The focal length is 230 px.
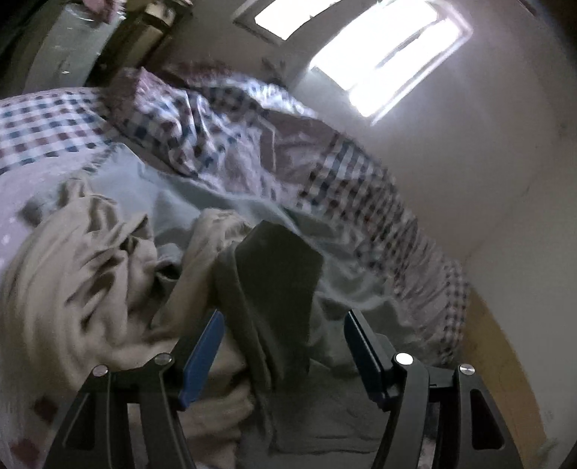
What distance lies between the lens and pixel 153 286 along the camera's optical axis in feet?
0.66

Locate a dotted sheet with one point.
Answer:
[8,204]

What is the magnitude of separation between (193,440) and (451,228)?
1564 millimetres

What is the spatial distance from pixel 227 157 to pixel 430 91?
3.849 feet

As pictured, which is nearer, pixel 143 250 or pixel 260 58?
pixel 143 250

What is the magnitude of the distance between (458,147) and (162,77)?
1.48 metres

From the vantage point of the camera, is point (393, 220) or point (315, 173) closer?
point (315, 173)

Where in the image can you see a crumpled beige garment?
(79, 278)

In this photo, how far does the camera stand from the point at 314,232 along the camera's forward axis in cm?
51.9

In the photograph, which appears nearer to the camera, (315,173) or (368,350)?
(368,350)

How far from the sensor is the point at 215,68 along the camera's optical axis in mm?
689

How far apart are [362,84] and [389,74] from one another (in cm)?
18.6

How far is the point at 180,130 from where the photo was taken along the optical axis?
40.6 cm

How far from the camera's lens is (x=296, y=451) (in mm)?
161

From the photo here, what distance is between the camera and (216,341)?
9.5 centimetres

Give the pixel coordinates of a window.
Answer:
(380, 58)

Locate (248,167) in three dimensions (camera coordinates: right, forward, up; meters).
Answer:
(-0.087, 0.490, 0.149)

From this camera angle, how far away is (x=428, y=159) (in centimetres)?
105.5

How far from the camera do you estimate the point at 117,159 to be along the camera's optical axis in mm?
287

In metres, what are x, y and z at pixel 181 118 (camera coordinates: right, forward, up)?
(-0.229, 0.424, 0.260)

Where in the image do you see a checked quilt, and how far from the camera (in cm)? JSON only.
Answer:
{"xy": [248, 144], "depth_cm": 53.2}
